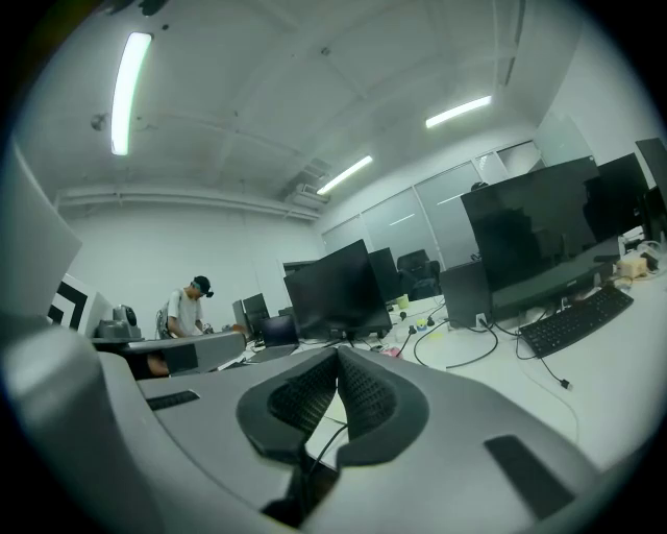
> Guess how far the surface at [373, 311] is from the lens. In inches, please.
roughly 24.6 inches
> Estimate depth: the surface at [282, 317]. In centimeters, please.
roughly 107.8 centimeters
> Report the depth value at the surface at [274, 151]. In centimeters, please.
roughly 244.3 centimeters
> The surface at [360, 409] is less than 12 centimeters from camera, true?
yes
